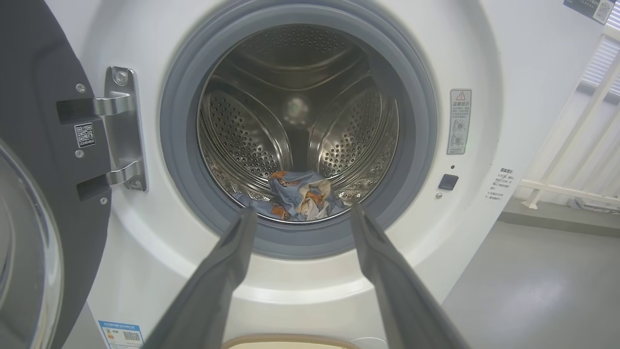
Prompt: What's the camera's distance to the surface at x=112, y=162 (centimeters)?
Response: 24.7 cm

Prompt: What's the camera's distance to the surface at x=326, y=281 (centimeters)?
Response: 38.4 cm

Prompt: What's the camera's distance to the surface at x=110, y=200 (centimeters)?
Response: 23.8 cm

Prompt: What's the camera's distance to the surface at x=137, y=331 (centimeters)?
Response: 37.4 cm

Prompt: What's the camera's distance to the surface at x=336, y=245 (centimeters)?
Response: 35.3 cm

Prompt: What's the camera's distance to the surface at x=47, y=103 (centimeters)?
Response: 16.2 cm

